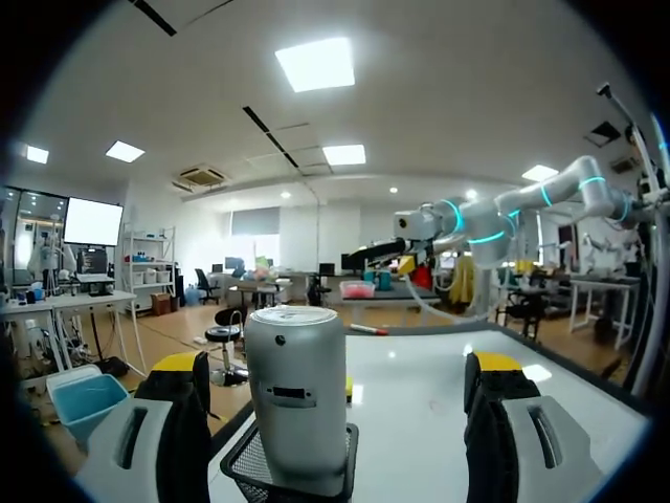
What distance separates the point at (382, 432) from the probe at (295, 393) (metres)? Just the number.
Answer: 0.24
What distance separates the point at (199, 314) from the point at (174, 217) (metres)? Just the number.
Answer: 2.39
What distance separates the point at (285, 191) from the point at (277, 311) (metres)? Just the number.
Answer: 4.70
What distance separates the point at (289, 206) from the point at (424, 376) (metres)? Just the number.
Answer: 5.17
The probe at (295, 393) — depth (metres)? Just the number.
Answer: 0.08
